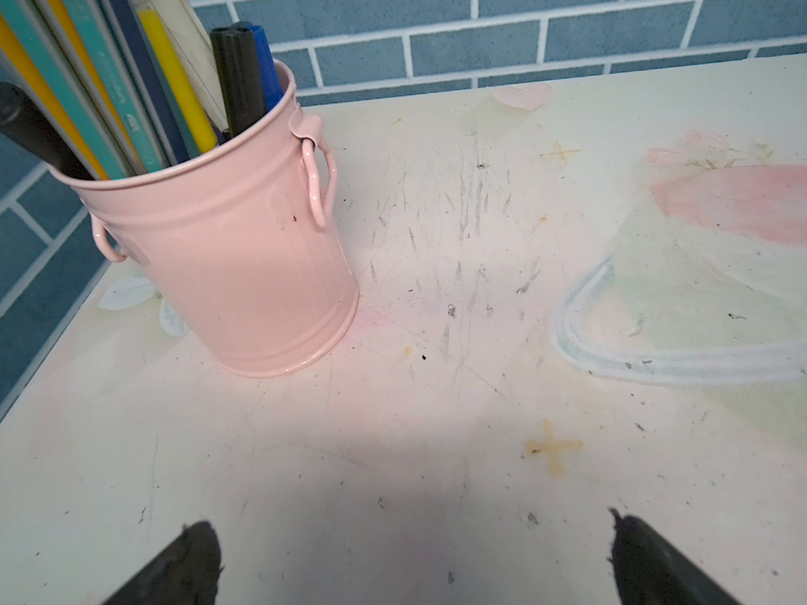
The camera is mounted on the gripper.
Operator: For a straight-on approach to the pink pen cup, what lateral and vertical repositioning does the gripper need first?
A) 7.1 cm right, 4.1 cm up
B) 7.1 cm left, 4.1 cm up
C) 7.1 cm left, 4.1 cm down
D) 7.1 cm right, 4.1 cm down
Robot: B)
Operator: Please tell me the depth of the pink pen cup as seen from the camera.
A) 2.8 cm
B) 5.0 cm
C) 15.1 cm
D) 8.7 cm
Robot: C)
